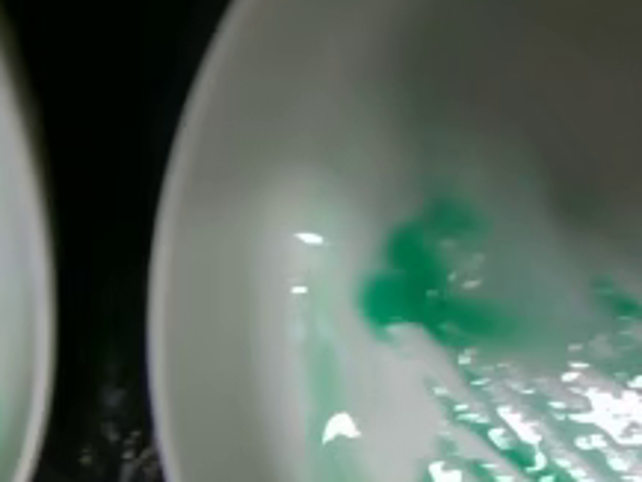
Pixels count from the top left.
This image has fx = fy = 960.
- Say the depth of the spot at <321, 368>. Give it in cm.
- It's roughly 14.8 centimeters from the lens.
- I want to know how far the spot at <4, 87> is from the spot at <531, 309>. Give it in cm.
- Roughly 8.6 centimeters in a straight line.
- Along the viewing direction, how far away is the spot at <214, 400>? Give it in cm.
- The camera is 15.0 centimeters from the spot at <214, 400>.
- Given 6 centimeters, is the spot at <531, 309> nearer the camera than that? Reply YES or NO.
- NO
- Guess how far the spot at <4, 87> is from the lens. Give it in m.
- About 0.151 meters.
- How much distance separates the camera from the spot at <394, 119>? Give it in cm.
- I'd say 13.9 centimeters.
